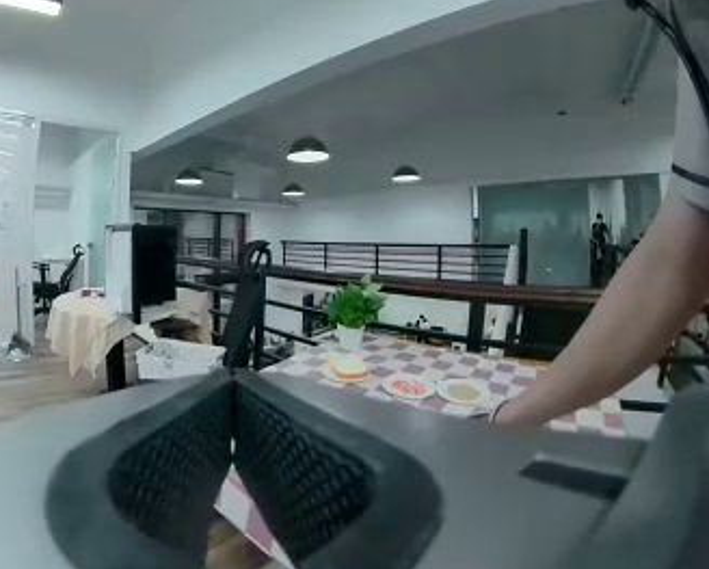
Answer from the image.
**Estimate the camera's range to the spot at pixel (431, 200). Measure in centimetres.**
716.7 centimetres

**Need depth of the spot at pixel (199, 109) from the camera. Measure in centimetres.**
210.0 centimetres

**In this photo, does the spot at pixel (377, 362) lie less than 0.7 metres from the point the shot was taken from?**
no

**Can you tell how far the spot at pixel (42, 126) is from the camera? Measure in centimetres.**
190.8 centimetres

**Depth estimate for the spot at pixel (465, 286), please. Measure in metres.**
1.526 metres

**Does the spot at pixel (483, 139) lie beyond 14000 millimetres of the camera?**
no

